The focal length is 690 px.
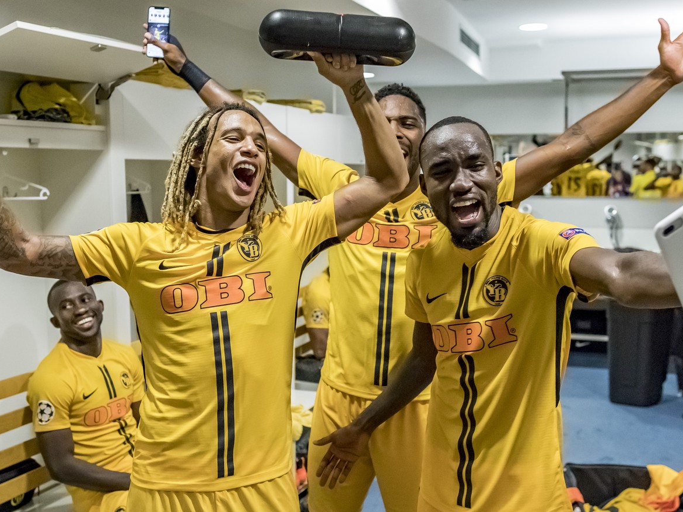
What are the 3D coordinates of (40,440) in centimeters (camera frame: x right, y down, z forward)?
(-121, 74, 275)

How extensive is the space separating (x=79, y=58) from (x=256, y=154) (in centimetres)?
134

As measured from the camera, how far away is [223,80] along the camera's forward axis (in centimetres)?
421

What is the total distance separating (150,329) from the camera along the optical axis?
1.59 meters

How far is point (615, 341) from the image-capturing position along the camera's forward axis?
17.3 feet

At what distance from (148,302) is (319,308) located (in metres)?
3.10

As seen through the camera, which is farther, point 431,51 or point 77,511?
point 431,51

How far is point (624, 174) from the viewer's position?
21.1 ft

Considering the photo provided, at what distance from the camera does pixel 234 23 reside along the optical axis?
4179 millimetres

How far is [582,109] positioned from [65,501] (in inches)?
218

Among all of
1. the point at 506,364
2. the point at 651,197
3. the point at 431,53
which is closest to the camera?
the point at 506,364

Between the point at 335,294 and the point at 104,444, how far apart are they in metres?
1.32

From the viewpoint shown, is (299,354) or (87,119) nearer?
(87,119)

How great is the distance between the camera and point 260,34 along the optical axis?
1548 millimetres

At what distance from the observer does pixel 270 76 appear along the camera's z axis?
4822mm

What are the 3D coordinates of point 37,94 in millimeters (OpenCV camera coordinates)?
(-1240, -657, 2799)

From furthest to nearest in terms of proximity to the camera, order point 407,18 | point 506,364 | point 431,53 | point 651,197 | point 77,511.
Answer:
point 651,197, point 431,53, point 407,18, point 77,511, point 506,364

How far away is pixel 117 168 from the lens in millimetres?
3072

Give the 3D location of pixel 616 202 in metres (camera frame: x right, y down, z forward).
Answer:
(2.59, -0.50, 6.57)

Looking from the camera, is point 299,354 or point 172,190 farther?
point 299,354

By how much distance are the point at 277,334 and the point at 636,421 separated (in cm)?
403

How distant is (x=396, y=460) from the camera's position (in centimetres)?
206

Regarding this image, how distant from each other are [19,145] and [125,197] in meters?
0.58
